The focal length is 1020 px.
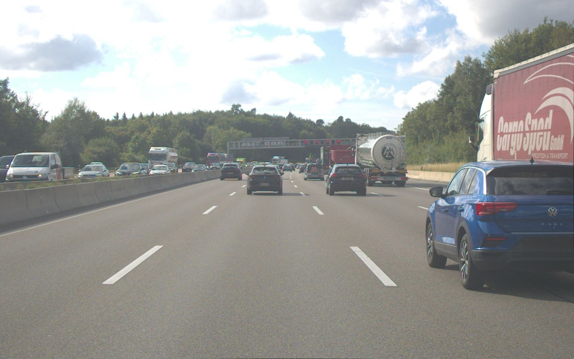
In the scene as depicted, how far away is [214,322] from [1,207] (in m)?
15.1

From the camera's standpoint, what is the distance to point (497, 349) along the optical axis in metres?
8.29

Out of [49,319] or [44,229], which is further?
[44,229]

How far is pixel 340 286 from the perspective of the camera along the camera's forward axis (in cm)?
1248

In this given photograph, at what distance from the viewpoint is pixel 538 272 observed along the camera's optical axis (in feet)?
33.9

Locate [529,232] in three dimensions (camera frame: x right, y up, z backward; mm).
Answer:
(2464, -571, -10313)

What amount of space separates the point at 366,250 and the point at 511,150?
37.2 ft

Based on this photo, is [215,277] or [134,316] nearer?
[134,316]

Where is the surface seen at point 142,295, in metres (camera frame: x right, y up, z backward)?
(-1.63, -1.36, -11.77)

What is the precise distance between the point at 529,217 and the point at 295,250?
7.66m

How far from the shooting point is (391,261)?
15.7 m

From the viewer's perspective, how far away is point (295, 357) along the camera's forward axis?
8029 millimetres

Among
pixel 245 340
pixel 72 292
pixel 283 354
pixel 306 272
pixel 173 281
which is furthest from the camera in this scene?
pixel 306 272

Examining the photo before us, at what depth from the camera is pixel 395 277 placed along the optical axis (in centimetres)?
1364

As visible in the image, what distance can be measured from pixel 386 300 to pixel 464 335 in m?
2.33

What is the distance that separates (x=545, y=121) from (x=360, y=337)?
16.3 meters

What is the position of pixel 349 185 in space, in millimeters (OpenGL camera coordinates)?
(2972, -453, -47469)

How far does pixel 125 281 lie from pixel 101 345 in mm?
4414

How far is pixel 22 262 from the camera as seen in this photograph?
15298mm

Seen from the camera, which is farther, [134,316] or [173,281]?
[173,281]

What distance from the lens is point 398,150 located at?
66.7 m

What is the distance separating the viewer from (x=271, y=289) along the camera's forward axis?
12.3m

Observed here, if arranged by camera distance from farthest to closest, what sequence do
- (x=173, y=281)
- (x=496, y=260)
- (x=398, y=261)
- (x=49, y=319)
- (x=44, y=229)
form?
(x=44, y=229)
(x=398, y=261)
(x=173, y=281)
(x=496, y=260)
(x=49, y=319)
